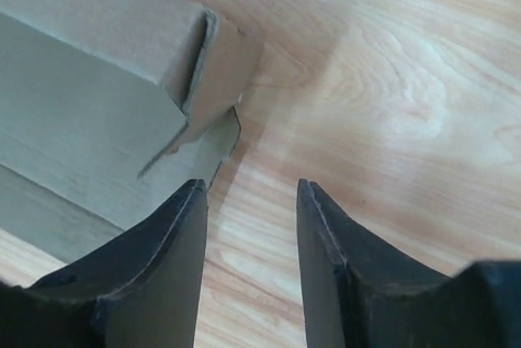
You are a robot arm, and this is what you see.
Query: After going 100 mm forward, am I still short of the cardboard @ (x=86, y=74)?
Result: No
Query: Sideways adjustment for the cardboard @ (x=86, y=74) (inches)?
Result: Left 2.7 in
